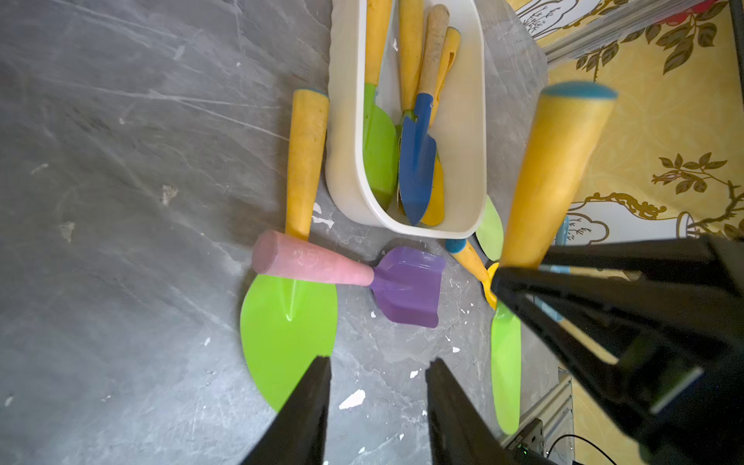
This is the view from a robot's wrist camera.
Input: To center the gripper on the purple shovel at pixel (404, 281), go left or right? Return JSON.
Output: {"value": "right"}
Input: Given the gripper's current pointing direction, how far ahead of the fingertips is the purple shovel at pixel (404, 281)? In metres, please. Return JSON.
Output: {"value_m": 0.146}
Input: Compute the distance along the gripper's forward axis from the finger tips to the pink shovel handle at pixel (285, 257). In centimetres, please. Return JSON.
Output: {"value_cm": 7.1}
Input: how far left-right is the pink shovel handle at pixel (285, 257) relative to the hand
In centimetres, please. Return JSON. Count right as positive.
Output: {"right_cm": -5.3}
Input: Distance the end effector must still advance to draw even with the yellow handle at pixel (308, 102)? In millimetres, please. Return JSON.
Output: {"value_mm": 128}
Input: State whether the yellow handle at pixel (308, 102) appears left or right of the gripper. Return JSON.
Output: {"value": "left"}
